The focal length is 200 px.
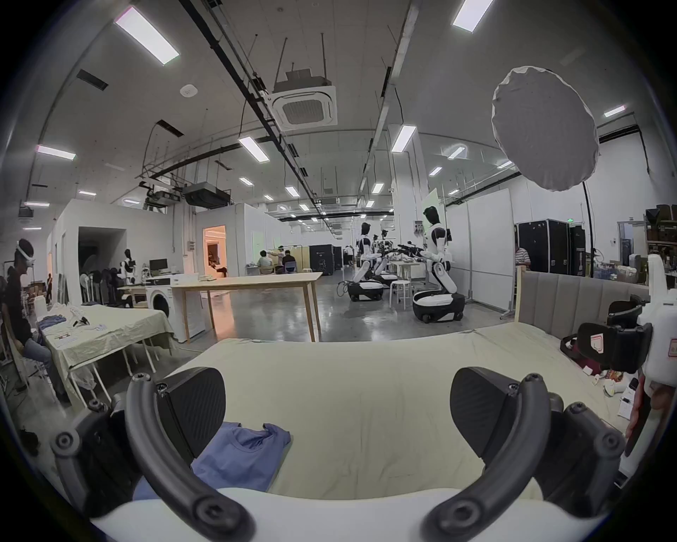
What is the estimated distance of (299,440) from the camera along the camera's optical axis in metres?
0.416

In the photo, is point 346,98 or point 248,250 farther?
point 248,250

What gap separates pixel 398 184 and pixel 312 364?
6024mm

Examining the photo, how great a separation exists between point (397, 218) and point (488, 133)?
4755mm

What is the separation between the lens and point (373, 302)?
378.6cm

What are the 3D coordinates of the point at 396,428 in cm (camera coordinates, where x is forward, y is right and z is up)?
(44.5, 16.6, -44.8)

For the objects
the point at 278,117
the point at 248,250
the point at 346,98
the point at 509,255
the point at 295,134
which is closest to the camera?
the point at 509,255

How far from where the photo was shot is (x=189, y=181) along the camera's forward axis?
549.7cm

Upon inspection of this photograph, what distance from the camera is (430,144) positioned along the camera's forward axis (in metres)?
5.883

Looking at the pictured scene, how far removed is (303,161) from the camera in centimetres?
725.5

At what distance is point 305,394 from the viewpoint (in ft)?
2.097

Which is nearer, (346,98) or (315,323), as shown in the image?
(315,323)

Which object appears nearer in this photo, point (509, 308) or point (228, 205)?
point (509, 308)

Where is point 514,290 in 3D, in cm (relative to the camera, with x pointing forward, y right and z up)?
(215.5, 253.5, -27.9)

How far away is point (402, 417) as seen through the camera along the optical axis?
0.483 meters

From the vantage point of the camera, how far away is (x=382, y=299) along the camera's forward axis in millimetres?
3984

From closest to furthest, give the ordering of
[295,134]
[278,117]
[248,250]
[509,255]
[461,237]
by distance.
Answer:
[509,255]
[278,117]
[461,237]
[295,134]
[248,250]

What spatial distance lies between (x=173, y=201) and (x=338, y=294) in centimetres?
674.0

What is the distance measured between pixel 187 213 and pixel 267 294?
469.7 cm

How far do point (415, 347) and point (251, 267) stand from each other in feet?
22.079

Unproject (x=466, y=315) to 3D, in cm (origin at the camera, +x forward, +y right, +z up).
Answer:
(245.5, 183.0, -63.5)

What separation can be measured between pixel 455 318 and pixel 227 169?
9247mm

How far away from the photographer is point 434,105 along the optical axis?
3835mm
